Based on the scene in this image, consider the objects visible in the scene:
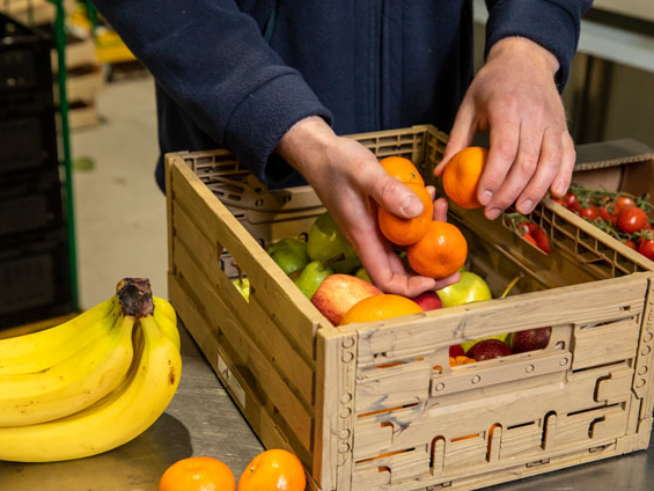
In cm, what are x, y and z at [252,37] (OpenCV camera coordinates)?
(-12, -34, 145)

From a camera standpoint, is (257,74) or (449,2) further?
(449,2)

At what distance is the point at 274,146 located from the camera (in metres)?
1.34

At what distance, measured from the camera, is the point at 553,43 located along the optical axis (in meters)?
1.57

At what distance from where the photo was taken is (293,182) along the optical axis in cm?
182

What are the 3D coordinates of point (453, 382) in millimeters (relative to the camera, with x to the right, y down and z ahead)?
(146, 159, 1036)

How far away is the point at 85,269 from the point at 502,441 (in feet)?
10.6

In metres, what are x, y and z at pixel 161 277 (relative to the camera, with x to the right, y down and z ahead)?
(-0.75, 0.14, 4.02)

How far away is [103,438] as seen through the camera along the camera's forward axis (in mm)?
1150

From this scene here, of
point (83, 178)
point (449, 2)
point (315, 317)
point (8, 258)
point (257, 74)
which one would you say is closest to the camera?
point (315, 317)

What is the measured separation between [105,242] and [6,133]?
1.32m

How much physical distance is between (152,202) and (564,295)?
384 cm

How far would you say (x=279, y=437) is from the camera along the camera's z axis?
3.72ft

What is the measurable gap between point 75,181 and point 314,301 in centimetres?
389

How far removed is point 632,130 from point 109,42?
3758mm

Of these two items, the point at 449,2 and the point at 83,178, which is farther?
the point at 83,178

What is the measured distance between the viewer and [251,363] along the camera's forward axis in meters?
1.21

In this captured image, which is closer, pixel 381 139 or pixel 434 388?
pixel 434 388

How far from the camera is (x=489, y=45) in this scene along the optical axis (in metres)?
1.61

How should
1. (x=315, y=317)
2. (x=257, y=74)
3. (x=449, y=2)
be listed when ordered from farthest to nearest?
1. (x=449, y=2)
2. (x=257, y=74)
3. (x=315, y=317)

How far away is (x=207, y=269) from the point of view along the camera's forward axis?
132 centimetres

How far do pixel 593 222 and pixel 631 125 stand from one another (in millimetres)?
1539

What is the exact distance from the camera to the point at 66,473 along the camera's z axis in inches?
45.0
